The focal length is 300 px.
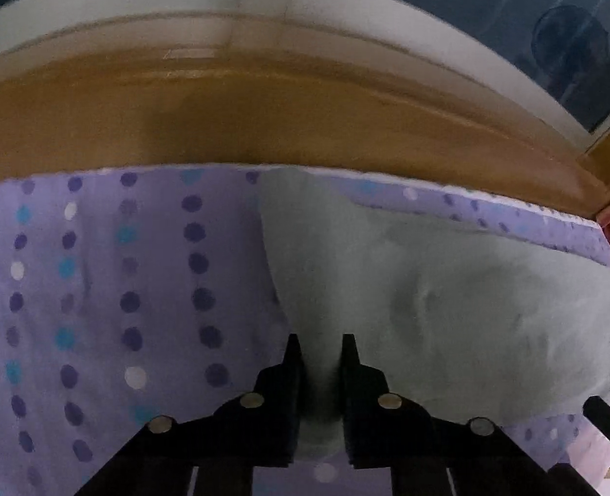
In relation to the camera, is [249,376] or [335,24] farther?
[335,24]

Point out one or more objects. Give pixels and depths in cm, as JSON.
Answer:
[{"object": "grey garment", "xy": [420, 289], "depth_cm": 19.7}]

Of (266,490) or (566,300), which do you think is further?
(566,300)

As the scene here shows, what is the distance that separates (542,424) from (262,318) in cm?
26.5

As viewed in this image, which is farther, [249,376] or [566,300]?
[566,300]

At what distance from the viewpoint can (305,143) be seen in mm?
209

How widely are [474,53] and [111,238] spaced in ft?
1.251

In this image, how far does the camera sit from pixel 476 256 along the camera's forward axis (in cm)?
22.6

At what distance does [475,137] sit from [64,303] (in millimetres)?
337

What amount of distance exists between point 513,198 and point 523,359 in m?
0.221

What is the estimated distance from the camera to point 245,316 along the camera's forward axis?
156 mm

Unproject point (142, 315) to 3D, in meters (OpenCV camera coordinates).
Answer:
(-0.086, 0.034, 0.139)

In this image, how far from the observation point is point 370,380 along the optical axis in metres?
0.089

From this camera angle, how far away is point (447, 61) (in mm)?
255

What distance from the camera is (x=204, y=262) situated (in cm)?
16.3

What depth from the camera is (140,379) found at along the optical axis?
0.124 meters

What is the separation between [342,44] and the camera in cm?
21.2

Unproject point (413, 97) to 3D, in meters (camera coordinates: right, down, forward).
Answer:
(0.080, -0.116, 0.197)
